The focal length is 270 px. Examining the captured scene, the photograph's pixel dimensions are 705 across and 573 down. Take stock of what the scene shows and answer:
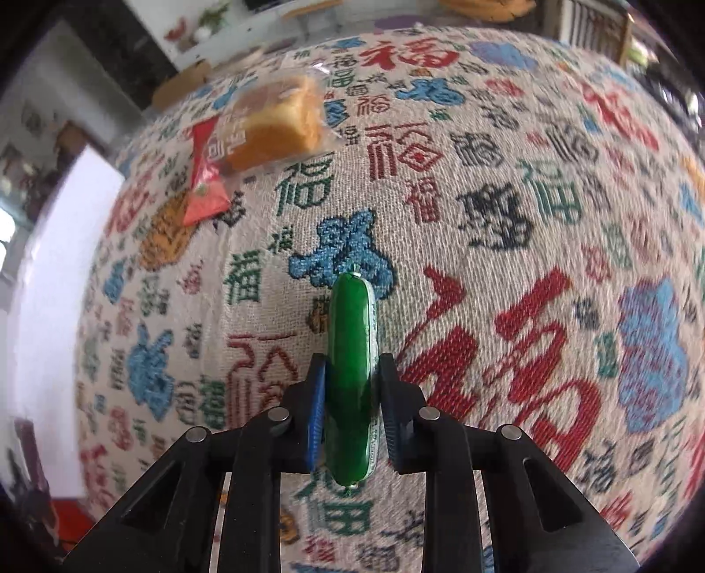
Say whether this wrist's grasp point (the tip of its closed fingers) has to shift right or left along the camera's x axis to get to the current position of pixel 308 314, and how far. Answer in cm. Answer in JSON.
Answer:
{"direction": "left", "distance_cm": 2.3}

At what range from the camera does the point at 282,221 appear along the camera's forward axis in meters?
0.17

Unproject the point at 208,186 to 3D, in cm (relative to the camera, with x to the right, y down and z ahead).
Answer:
(-10.9, -8.2, 18.1)

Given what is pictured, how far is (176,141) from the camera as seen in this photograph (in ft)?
0.92

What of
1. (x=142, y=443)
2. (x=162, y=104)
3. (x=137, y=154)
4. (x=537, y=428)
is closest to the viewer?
(x=537, y=428)

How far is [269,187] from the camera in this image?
0.619 ft

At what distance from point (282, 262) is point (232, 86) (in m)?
0.35

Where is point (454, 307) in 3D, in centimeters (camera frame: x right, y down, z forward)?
(5.2, 0.8, 12.8)

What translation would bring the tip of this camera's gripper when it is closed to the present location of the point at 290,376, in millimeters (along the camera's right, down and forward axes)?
(-32, 8, 6)

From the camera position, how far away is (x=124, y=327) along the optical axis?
0.19m

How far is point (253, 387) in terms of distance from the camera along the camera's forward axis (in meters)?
0.14

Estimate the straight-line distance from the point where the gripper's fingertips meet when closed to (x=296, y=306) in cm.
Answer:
4.6

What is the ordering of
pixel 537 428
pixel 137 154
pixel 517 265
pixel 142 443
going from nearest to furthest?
pixel 537 428
pixel 517 265
pixel 142 443
pixel 137 154

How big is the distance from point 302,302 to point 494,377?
10.7 centimetres

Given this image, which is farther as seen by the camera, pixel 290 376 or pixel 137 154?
pixel 137 154

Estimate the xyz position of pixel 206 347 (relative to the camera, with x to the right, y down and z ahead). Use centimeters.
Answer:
(-9.1, 3.6, 15.6)

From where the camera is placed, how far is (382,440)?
0.12 meters

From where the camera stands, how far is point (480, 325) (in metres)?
0.12

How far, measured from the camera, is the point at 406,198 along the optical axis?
15.5 centimetres

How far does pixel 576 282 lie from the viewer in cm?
11.3

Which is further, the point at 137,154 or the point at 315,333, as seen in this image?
the point at 137,154

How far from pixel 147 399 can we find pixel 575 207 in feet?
1.10

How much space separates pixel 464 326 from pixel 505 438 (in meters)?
0.07

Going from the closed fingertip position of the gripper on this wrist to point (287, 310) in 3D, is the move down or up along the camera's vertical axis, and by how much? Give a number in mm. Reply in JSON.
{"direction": "up", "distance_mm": 26}

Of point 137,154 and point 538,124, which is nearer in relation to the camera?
point 538,124

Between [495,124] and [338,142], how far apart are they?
12.7cm
